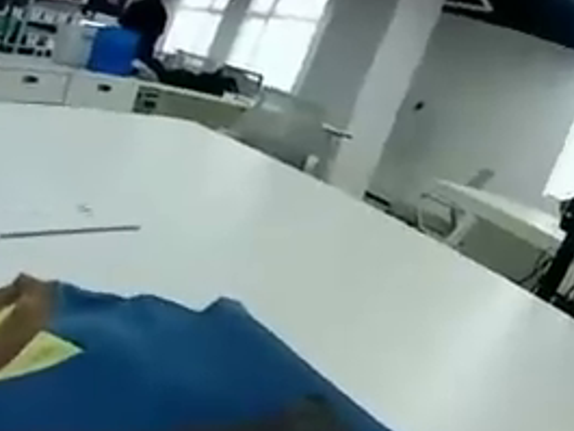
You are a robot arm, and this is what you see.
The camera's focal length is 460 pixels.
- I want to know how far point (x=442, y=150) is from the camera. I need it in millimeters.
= 4665
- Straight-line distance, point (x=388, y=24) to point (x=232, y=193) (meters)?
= 3.88
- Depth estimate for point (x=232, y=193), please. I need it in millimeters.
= 509
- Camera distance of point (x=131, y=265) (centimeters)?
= 28
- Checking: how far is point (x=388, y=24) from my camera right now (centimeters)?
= 386
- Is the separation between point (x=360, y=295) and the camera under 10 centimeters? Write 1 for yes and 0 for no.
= 0
